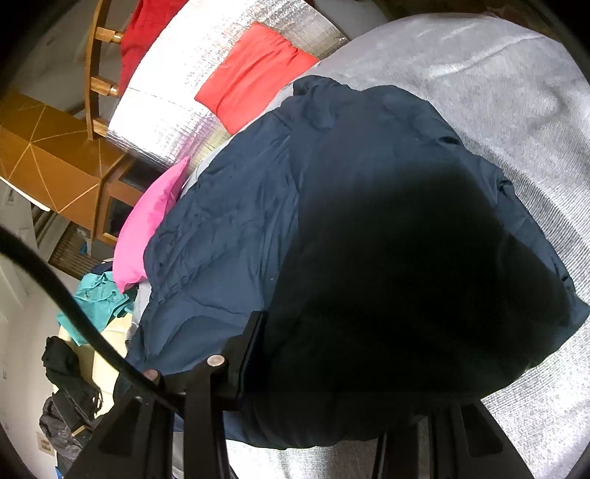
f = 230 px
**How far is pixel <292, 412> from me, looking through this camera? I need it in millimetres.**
70 millimetres

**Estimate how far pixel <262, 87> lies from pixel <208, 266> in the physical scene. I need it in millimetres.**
683 millimetres

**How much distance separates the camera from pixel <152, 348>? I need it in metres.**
0.185 metres

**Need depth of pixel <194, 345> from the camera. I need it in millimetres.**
134 millimetres

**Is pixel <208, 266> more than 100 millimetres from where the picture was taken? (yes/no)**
Yes

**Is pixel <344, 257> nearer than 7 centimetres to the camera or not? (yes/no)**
No

